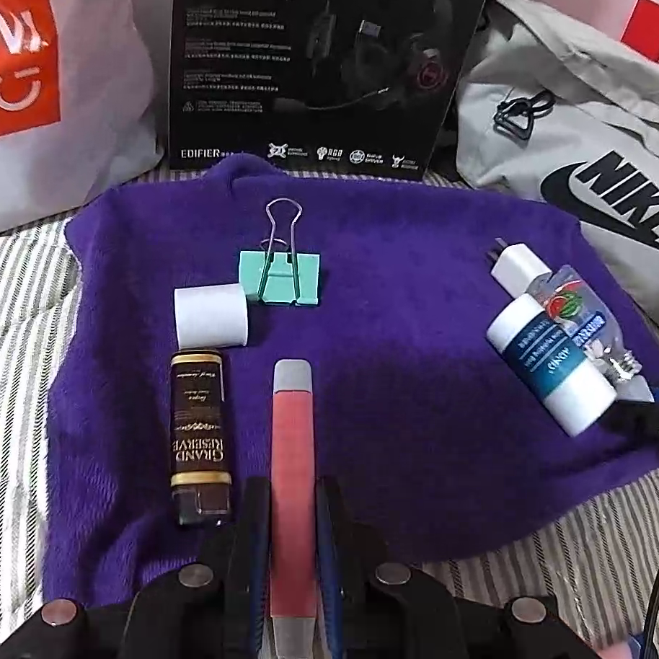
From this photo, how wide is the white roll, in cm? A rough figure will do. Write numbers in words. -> three centimetres
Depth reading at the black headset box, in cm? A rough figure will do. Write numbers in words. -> twenty-two centimetres
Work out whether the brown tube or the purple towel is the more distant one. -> the purple towel
